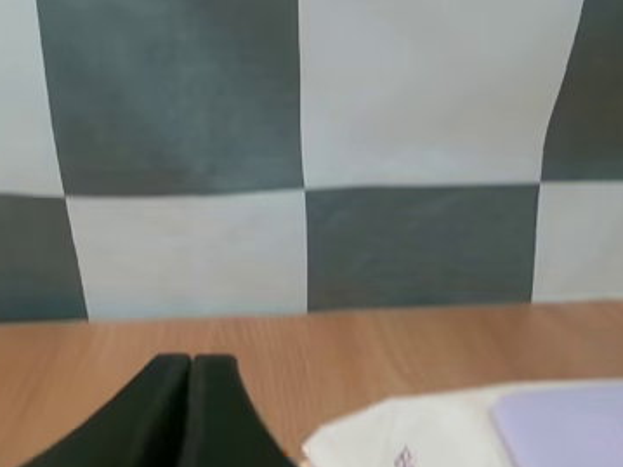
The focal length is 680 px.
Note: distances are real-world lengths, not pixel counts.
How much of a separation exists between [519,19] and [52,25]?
263 millimetres

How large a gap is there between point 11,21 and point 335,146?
0.205 m

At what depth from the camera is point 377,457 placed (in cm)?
27.2

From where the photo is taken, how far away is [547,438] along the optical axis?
9.58 inches

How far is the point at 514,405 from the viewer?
0.261 metres

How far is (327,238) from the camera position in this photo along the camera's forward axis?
44.8 cm

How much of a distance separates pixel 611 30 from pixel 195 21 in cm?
23.3

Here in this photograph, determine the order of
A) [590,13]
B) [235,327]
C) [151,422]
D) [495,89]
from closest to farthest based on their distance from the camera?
[151,422]
[590,13]
[495,89]
[235,327]

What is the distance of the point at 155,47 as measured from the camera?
0.384 meters

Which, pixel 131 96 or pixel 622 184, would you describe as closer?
pixel 131 96

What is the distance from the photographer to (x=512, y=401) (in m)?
0.264

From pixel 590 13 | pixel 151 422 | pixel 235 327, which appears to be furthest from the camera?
pixel 235 327

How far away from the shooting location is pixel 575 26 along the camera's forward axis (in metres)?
0.378

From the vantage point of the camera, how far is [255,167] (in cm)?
42.3

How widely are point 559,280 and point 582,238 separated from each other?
0.032 m

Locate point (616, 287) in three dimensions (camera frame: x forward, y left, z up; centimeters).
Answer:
(47.4, -20.7, -3.6)

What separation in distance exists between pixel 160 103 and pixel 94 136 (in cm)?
4.6

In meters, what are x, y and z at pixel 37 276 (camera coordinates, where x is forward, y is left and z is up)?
(0.442, 0.184, -0.029)

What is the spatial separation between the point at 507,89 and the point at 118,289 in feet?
0.915

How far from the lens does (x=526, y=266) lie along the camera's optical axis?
46.5cm

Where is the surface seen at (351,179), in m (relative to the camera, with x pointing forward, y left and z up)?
(0.436, -0.025, 0.035)

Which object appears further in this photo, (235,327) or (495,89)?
(235,327)

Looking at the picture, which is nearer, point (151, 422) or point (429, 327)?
point (151, 422)
